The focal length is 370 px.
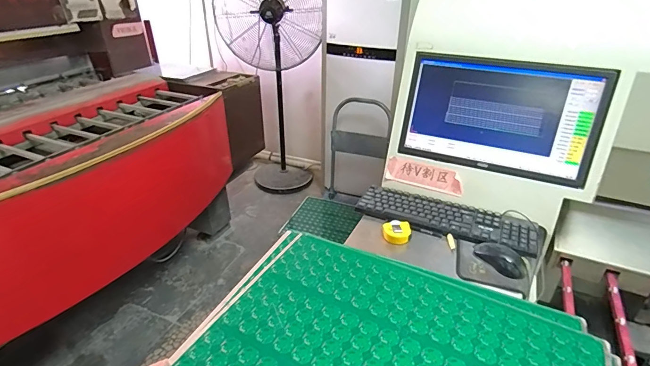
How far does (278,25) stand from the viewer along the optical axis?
2241 millimetres

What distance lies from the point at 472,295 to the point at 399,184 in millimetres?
430

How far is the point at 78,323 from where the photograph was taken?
1.728 metres

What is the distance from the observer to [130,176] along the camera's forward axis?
1.257 metres

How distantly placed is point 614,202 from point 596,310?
40.7cm

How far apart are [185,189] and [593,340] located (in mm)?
1404

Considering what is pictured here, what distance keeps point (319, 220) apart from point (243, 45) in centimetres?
122.4

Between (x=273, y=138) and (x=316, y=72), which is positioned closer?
(x=316, y=72)

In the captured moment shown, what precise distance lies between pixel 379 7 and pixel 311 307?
173.9 centimetres

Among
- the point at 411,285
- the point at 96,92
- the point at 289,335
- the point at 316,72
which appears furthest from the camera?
the point at 316,72

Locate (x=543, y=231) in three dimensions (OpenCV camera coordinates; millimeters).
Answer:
(522, 116, 889)

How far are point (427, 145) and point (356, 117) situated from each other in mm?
1153

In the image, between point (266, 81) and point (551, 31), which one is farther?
point (266, 81)

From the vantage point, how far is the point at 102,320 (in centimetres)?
168.8

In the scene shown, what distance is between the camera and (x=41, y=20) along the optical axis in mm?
1684

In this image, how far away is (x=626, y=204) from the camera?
96.6cm

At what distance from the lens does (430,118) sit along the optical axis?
976 millimetres

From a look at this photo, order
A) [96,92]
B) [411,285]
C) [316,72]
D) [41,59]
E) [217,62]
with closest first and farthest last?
[411,285] → [96,92] → [41,59] → [316,72] → [217,62]

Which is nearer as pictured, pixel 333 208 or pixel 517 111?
pixel 517 111

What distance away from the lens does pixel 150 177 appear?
1339 millimetres

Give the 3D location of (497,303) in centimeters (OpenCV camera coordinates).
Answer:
(29.3, 20.4, 63.1)

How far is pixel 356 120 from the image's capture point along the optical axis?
211.8cm

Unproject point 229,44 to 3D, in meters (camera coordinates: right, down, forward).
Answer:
(-0.610, -0.888, 2.373)
